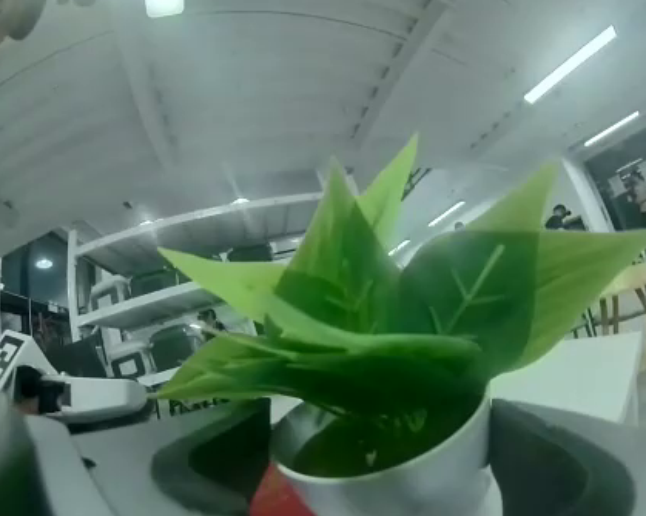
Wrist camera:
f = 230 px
Q: Report the depth value at the spot at pixel (443, 160). I need it in m.
A: 2.85 m
Q: Please report the distance between the lens and the spot at pixel (272, 165). I need it in m.
A: 2.42 m
Q: Determine whether the spot at pixel (452, 144) is positioned at a distance of less than 2 m from the camera.
A: no
Q: From the camera's point of view, is the spot at pixel (346, 130) more than 1.6 m away?
A: yes
Q: camera to the spot at pixel (444, 134) distance pls
I need it in m.
A: 2.69 m
Q: The spot at pixel (471, 128) is how far from the camera in m?
A: 2.58 m
Q: Camera distance of the spot at pixel (265, 177) in m?
A: 2.65 m
